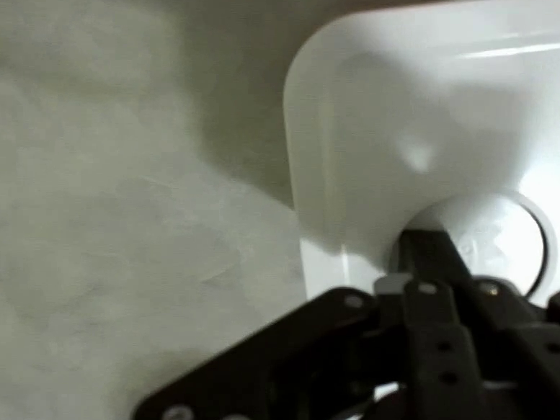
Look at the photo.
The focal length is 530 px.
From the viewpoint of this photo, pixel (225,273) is 36.9 centimeters away.
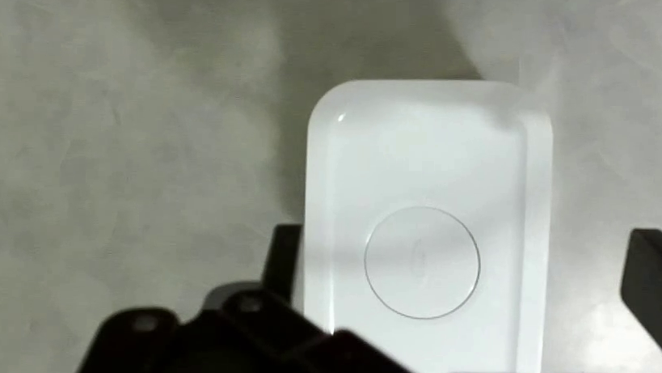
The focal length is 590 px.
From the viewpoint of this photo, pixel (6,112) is 50.2 centimeters away.
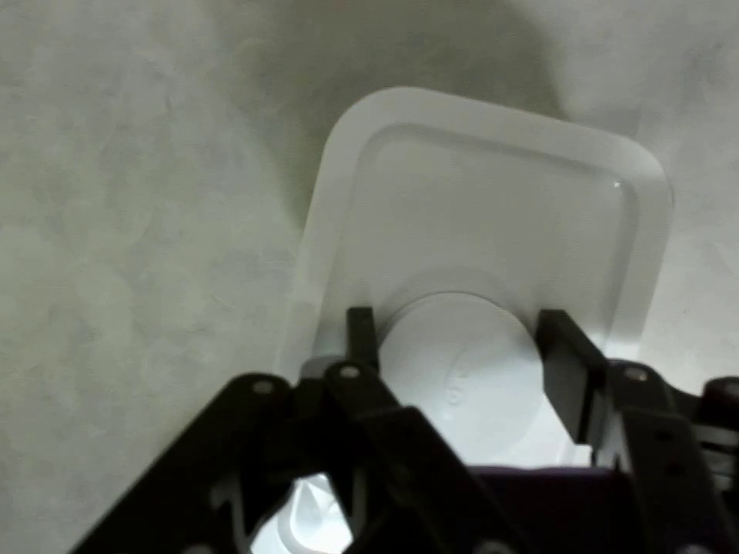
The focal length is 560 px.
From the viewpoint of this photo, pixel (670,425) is 10.0 centimeters away.
